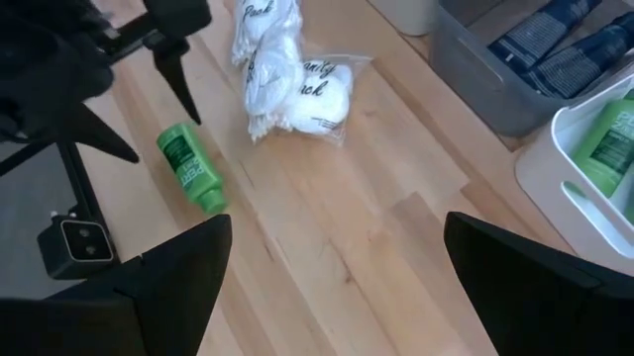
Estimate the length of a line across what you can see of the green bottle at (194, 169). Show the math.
Real span: about 3.3 cm
Edge pixels: (179, 179), (210, 161)
Span in the image = sqrt((210 - 179)^2 + (179 - 161)^2) = 36 px
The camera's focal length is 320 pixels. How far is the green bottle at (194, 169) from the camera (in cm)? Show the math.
Depth = focal length * real span / span in the image = 320 * 3.3 / 36 = 29.3 cm
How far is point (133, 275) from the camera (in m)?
0.066
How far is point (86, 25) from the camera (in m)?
0.186
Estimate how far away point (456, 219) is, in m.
0.113
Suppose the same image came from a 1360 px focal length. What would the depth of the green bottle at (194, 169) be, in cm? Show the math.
Depth = focal length * real span / span in the image = 1360 * 3.3 / 36 = 124.7 cm
